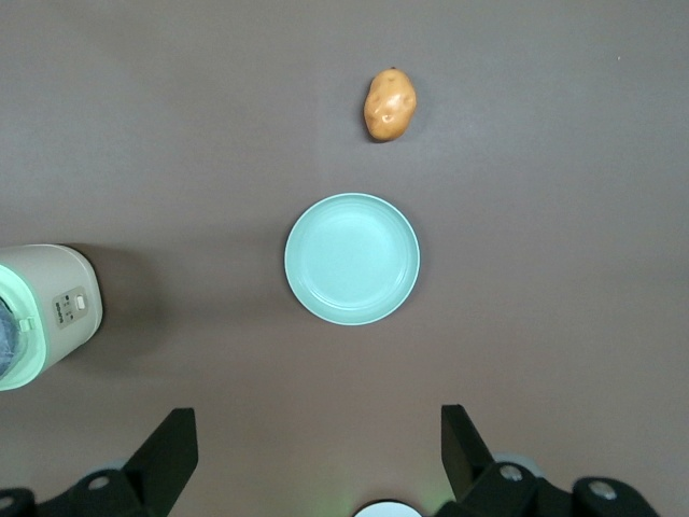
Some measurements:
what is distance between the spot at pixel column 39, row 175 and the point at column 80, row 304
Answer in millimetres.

205 mm.

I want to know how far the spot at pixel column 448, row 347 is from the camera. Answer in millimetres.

663 mm.

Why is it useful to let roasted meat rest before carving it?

Resting helps the meat hold on to more of its juices when it is cut.

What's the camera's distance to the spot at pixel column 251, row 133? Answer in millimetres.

591 mm.

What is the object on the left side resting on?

A plain greyish surface

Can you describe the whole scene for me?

A plain greyish surface is seen from above, with a turquoise plate near the middle and a brown potato beyond it. A white and pale green device with a small control panel is partly in view on the left. Dark gripper fingers reach in from the bottom corners.

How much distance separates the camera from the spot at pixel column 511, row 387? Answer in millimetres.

680 mm.

